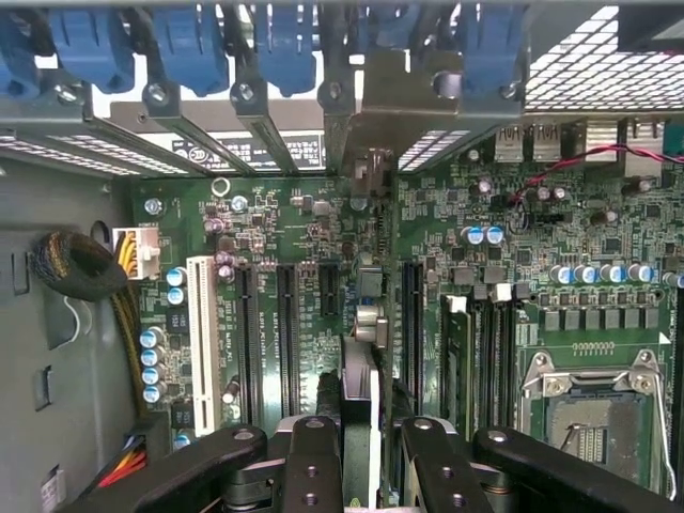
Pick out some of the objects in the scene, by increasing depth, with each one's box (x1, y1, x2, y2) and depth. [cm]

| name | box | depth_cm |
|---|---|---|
| blue plastic clip | [49, 7, 135, 94] | 8.2 |
| blue plastic clip | [153, 4, 229, 97] | 8.3 |
| blue plastic clip | [458, 2, 525, 97] | 8.3 |
| blue plastic clip | [255, 3, 316, 97] | 8.3 |
| white PCI slot | [186, 256, 221, 436] | 19.7 |
| blue silver capacitor | [166, 267, 187, 287] | 20.1 |
| blue silver capacitor | [167, 287, 185, 306] | 20.2 |
| blue silver capacitor | [484, 227, 504, 246] | 20.3 |
| blue silver capacitor | [140, 346, 166, 367] | 20.3 |
| blue silver capacitor | [139, 326, 166, 348] | 20.3 |
| blue silver capacitor | [461, 227, 484, 246] | 20.3 |
| blue silver capacitor | [141, 364, 166, 385] | 20.3 |
| blue silver capacitor | [143, 382, 167, 404] | 20.4 |
| blue silver capacitor | [600, 264, 626, 283] | 20.6 |
| blue silver capacitor | [549, 265, 573, 284] | 20.6 |
| blue silver capacitor | [627, 264, 654, 283] | 20.6 |
| blue silver capacitor | [573, 265, 597, 284] | 20.6 |
| green motherboard | [134, 159, 684, 492] | 21.1 |
| blue silver capacitor | [663, 273, 684, 289] | 21.1 |

